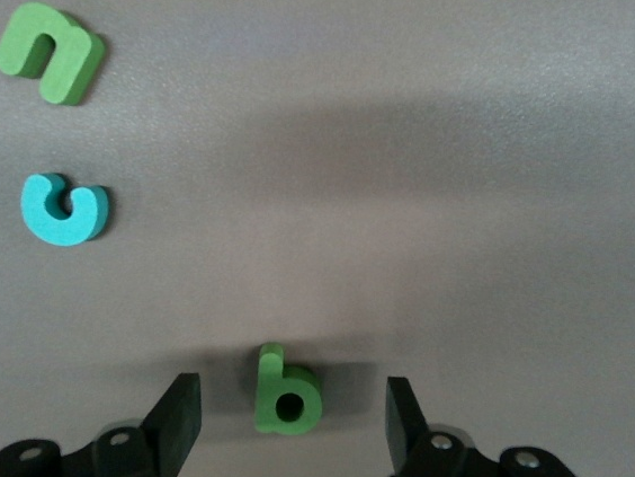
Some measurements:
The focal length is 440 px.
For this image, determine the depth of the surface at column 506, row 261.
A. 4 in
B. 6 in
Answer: B
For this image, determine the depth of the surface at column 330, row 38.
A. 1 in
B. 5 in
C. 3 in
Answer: B
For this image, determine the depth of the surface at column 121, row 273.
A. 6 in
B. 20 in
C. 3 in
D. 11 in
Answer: A
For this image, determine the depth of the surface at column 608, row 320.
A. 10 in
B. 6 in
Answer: B
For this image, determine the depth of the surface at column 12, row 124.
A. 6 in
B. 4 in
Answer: A
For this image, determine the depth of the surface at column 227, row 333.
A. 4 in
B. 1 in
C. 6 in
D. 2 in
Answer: C
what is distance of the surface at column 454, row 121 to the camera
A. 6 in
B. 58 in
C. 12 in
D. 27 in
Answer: A
